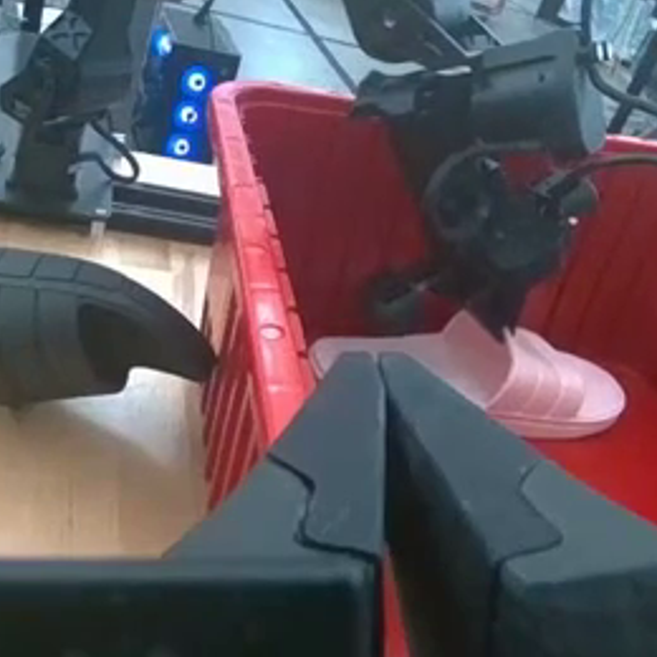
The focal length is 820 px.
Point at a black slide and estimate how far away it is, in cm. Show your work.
Pixel: (56, 319)
Endpoints: (1, 402), (22, 251)
Apparent size = √((22 − 1)² + (402 − 251)²) = 152 px
Real size ≈ 9.3 cm
Distance = focal length × real size ÷ apparent size = 820 × 9.3 ÷ 152 = 50.2 cm
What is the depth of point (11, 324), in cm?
46.7
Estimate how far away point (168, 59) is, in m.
2.932
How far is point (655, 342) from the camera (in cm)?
71.0
